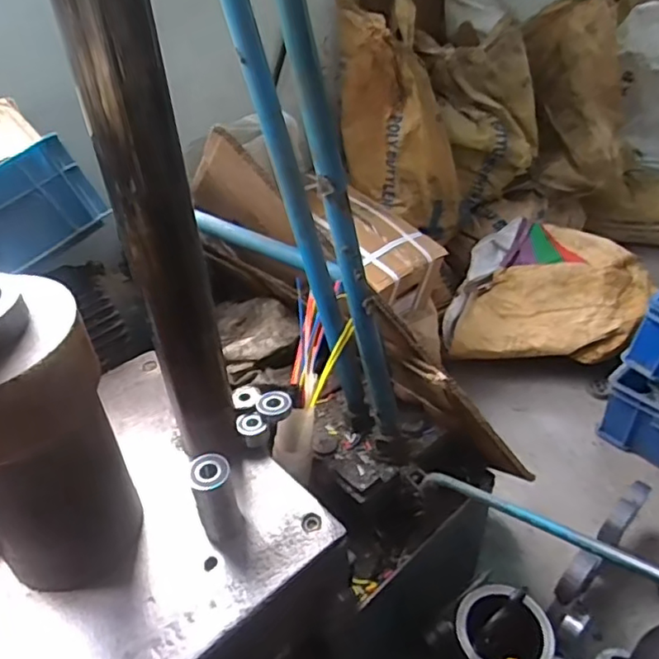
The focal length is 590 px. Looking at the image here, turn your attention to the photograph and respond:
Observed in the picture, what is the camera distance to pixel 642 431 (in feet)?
3.77

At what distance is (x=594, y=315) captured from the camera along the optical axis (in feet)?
4.28

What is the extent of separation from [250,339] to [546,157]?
111.2cm

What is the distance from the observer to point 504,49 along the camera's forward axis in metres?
1.35

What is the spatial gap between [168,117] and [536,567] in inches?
37.77

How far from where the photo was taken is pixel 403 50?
4.099 ft

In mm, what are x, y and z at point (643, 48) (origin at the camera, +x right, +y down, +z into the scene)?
(857, -769, 1649)

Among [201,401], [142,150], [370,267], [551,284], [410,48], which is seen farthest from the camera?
[551,284]

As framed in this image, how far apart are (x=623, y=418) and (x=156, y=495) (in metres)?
0.94

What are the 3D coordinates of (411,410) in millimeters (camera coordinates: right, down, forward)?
(112, 110, 819)

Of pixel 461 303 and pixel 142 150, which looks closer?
pixel 142 150

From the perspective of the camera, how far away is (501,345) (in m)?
1.34

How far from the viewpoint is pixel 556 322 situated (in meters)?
1.32

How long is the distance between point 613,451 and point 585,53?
0.93m

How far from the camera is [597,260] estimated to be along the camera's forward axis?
4.581 ft

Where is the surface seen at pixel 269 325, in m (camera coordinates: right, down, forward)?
(-0.092, -0.006, 0.906)

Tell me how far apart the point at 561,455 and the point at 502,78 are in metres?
0.86

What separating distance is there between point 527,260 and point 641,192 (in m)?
0.61

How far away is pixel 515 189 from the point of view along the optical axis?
1.59 meters

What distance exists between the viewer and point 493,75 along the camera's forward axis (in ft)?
4.58

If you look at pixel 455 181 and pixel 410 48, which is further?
pixel 455 181

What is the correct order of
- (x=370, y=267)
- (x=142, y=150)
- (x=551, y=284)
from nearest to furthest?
(x=142, y=150)
(x=370, y=267)
(x=551, y=284)

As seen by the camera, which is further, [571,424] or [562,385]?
[562,385]
